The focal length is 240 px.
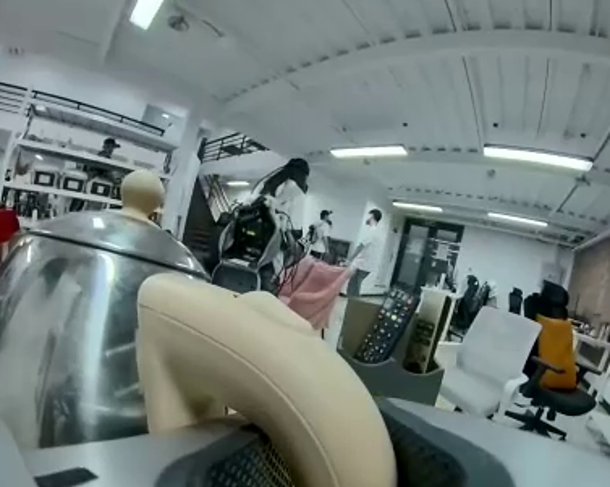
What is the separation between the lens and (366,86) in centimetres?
261.5

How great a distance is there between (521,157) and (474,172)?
1.602 metres

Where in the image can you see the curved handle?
[292, 437]

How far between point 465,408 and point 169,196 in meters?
4.042

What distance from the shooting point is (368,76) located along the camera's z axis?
2.439 meters

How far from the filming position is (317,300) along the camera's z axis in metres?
1.810

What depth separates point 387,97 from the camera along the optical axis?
2.689 m

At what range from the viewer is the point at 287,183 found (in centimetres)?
142.9

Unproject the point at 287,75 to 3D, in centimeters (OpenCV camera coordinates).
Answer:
(-25.3, -203.4, 275.4)

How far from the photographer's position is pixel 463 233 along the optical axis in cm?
461.4

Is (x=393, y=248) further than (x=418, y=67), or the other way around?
(x=393, y=248)

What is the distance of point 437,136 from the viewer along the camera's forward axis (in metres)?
3.101

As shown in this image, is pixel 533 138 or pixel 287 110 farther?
pixel 287 110

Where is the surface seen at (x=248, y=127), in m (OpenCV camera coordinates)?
(-0.998, -2.026, 4.157)

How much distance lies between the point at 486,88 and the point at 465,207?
3173 millimetres

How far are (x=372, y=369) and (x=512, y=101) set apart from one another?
9.850 ft

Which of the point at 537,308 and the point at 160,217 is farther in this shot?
the point at 160,217

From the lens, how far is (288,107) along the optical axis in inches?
139.15
